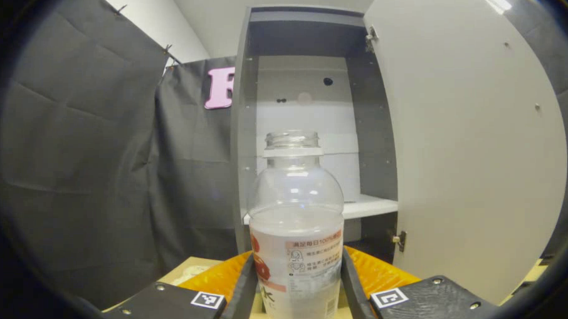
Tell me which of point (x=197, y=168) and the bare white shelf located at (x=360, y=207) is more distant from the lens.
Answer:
Point (x=197, y=168).
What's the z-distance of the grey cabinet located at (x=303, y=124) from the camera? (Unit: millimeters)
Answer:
~717 mm.
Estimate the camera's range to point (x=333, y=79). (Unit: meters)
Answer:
~0.74 m.
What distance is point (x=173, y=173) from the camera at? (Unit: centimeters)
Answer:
~103 cm.
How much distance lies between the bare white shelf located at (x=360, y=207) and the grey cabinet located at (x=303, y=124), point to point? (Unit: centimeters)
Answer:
~41 cm.
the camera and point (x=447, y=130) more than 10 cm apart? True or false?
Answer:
True.
